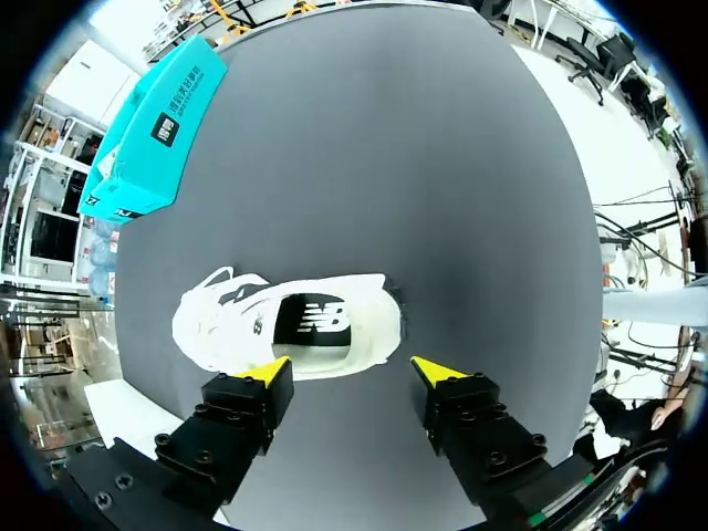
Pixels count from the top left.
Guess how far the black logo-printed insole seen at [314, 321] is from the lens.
roughly 21.5 centimeters
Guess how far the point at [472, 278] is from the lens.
roughly 22.7 centimeters
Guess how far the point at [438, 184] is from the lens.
roughly 24.3 centimeters
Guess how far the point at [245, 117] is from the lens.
roughly 31.3 centimeters
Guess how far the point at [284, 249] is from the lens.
roughly 26.9 centimeters
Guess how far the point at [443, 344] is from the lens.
roughly 22.6 centimeters
